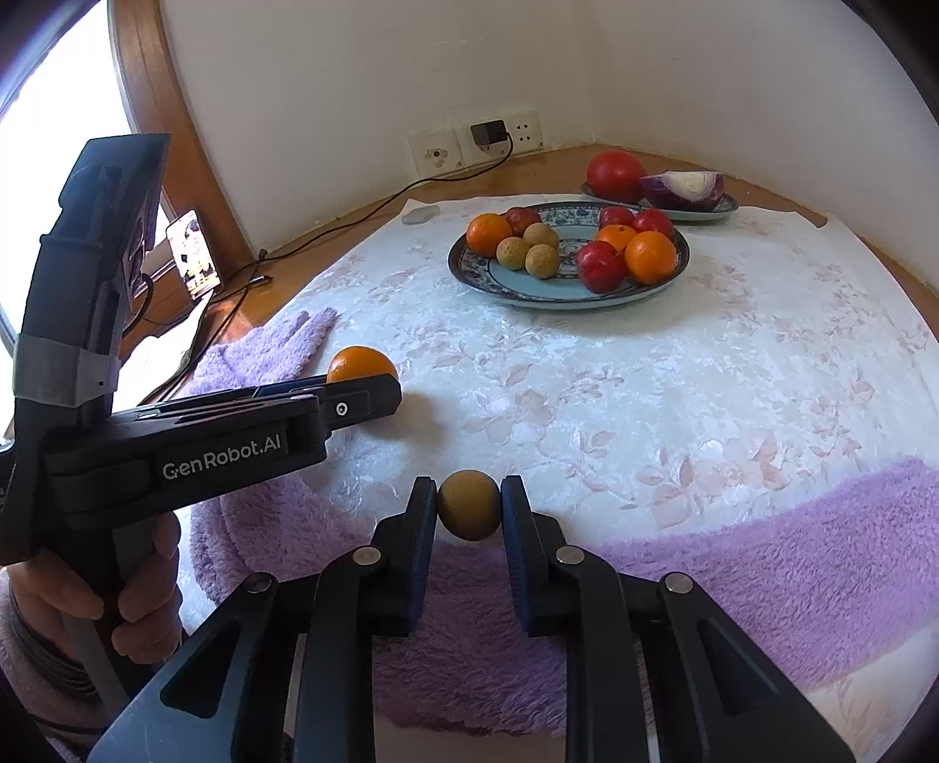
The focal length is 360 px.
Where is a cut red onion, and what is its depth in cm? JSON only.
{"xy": [684, 188], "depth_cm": 22.6}
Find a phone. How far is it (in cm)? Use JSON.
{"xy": [194, 253], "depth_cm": 42.9}
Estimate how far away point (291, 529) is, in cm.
11.8
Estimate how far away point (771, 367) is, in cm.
14.2
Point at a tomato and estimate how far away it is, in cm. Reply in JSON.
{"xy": [615, 175], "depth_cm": 28.7}
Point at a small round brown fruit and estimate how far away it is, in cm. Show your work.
Position in the image: (468, 503)
Edge pixels: (468, 469), (468, 540)
Size in pixels = 540 - 469 = 71 px
Actual size ≈ 2.3 cm
Distance = focal length * actual size / size in pixels = 360 * 2.3 / 71 = 11.7 cm
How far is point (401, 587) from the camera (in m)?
0.071
